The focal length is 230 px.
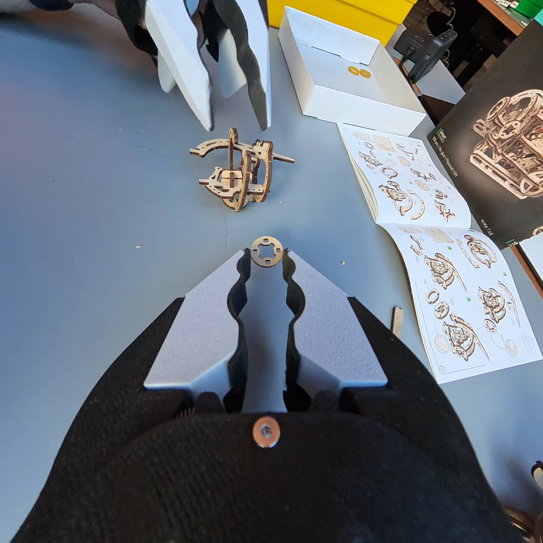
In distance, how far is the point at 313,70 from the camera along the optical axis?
13.28 inches

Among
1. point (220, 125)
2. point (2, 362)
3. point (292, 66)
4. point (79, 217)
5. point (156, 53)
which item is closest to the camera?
point (2, 362)

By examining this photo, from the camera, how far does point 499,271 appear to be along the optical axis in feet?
0.792

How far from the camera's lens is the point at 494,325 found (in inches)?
8.52

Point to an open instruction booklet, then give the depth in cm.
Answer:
(435, 264), 21.7 cm

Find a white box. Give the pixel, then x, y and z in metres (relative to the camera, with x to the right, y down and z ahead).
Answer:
(361, 107), at (0.110, -0.201, 0.282)

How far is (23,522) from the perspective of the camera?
9.4 cm

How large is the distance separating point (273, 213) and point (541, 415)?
0.926ft

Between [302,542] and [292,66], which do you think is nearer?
[302,542]

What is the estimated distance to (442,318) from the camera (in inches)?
7.93

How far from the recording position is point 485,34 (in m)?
1.406

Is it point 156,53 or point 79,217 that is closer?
point 79,217

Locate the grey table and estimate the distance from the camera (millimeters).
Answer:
(70, 205), 154 millimeters

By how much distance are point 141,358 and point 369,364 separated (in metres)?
0.069

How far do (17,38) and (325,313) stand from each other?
1.137ft

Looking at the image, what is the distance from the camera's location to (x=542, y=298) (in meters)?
0.269

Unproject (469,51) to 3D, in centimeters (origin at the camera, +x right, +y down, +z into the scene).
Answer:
(141.4, -157.3, 164.8)

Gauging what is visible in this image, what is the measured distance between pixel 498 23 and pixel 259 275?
2303 mm

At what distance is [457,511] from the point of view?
0.132ft

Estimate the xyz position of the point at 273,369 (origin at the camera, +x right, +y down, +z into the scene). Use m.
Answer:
(0.001, 0.063, 0.148)

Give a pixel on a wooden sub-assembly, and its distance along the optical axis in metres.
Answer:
(236, 172), 0.164 metres
